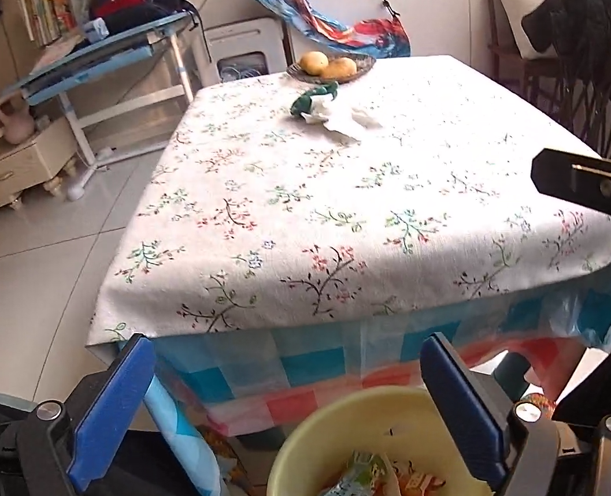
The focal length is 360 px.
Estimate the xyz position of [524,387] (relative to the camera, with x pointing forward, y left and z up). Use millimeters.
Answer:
(458, -351, -221)

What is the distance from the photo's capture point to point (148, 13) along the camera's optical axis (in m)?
0.896

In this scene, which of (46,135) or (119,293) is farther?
(46,135)

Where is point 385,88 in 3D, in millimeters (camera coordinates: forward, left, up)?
(484, -121, 236)

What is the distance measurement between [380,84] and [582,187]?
0.462 m

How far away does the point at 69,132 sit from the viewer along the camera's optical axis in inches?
54.26

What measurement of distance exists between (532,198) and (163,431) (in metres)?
0.371

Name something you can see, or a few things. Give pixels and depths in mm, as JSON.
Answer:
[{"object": "yellow trash bin", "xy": [287, 466], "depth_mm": 296}]

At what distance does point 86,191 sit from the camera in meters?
1.341

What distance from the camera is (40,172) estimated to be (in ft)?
4.126

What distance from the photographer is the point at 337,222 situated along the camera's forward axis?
262mm

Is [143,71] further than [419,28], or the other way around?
[143,71]

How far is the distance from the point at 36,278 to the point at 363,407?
115.0 cm

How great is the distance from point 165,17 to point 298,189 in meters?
1.051

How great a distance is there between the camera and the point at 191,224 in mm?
287

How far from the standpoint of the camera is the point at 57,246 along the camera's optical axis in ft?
3.517

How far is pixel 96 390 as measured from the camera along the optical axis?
2.96 inches

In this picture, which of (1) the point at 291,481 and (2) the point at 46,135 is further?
(2) the point at 46,135
